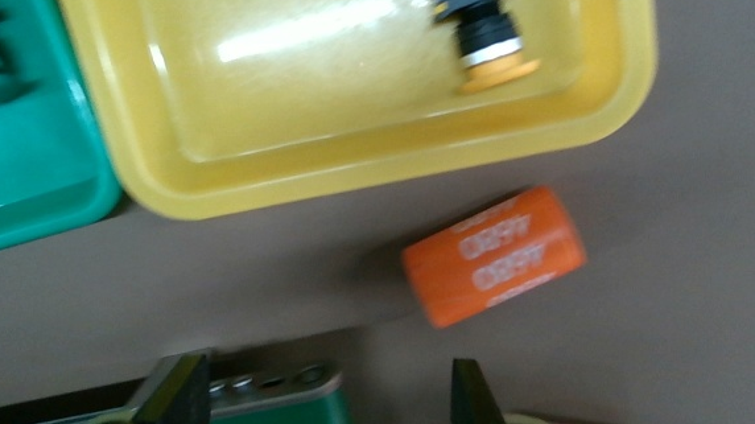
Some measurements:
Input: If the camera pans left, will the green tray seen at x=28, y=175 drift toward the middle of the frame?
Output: yes
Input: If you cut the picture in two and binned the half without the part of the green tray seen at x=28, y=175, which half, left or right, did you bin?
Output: right
